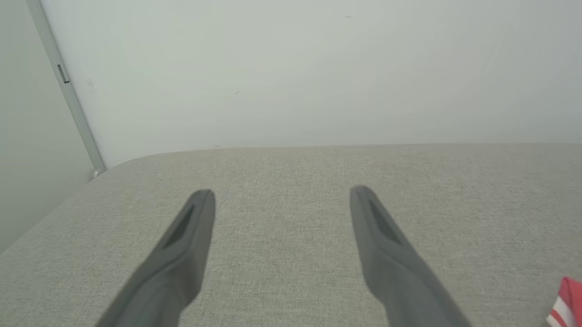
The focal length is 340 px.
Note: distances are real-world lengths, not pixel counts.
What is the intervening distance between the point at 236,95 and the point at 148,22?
8.02 inches

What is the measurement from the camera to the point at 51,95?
67.9 cm

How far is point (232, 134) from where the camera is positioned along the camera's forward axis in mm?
723

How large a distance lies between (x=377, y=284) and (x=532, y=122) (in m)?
0.681

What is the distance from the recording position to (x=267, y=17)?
23.71 inches

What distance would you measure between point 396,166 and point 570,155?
0.696 feet

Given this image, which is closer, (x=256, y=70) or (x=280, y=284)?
(x=280, y=284)

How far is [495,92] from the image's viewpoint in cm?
59.3

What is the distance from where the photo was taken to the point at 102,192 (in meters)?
0.452

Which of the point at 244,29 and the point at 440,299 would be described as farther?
the point at 244,29

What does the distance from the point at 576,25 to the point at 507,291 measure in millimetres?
525

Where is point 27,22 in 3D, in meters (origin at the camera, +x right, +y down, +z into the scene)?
(-0.474, -0.255, 0.620)

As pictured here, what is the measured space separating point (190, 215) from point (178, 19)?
62.5cm

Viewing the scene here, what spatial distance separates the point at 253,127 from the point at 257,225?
403 mm

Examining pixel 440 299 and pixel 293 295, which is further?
pixel 293 295

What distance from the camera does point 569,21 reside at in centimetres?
52.5

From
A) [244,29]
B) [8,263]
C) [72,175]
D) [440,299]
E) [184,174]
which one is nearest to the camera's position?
[440,299]

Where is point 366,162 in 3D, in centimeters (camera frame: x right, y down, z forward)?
(9.5, -0.2, 43.0)

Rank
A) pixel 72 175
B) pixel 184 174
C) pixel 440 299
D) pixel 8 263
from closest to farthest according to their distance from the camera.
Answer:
pixel 440 299 → pixel 8 263 → pixel 184 174 → pixel 72 175

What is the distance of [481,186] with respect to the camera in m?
0.353

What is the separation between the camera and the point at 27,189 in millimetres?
628

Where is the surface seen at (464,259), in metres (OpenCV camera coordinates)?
(0.137, 0.076, 0.263)

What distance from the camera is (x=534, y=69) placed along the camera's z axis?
1.855ft
